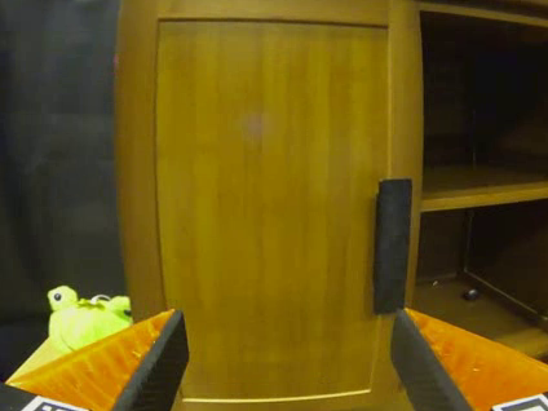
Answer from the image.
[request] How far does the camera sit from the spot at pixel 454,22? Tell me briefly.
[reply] Looks like 36.3 cm.
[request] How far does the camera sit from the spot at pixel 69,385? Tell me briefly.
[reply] Looks like 9.6 cm.
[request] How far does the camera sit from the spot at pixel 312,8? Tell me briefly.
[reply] Looks like 31.0 cm.
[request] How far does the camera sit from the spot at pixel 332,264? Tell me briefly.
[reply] Looks like 38.0 cm.
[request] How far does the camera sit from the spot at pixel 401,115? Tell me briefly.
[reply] Looks like 35.1 cm.
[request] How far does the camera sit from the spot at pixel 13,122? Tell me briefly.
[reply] Looks like 57.4 cm.
